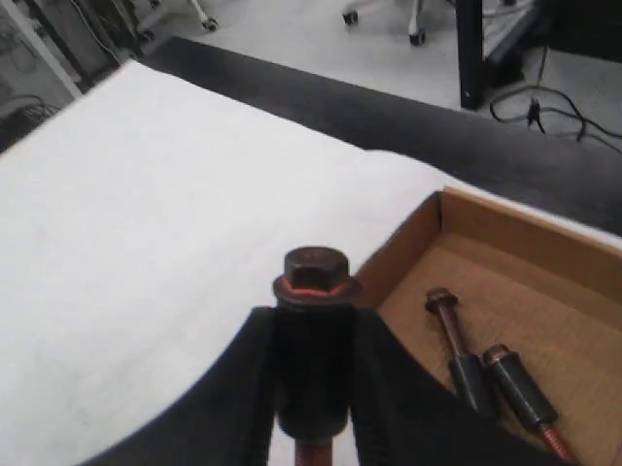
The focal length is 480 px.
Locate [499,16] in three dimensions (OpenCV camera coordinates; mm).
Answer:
(658, -684, 1688)

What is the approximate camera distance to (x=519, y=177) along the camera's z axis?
15.26 inches

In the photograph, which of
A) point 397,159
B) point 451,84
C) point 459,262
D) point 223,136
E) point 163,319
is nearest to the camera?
point 459,262

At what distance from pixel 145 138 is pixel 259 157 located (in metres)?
0.181

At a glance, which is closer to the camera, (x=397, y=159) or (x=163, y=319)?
(x=163, y=319)

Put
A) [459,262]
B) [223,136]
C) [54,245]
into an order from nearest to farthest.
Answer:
[459,262] → [54,245] → [223,136]

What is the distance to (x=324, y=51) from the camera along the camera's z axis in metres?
2.010

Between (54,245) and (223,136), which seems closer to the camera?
(54,245)

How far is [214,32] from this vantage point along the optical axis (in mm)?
2462

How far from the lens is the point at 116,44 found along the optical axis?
2.141 metres

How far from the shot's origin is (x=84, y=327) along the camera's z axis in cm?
40.4

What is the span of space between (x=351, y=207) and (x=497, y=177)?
0.402 ft

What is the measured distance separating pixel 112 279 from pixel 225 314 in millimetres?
132

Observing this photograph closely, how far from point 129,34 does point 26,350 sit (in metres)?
2.077

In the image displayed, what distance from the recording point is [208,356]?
0.350 m

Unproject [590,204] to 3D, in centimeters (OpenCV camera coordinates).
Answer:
(20.4, -0.5, 35.1)

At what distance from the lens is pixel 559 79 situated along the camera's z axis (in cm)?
152.1

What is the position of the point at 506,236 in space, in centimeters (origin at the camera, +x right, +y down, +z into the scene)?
(13.2, 1.7, 32.5)

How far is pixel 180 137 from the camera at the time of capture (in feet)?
1.879

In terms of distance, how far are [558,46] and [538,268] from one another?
1.535m

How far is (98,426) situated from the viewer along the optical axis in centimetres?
33.6

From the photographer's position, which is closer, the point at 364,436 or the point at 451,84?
the point at 364,436

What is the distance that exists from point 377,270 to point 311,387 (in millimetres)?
221
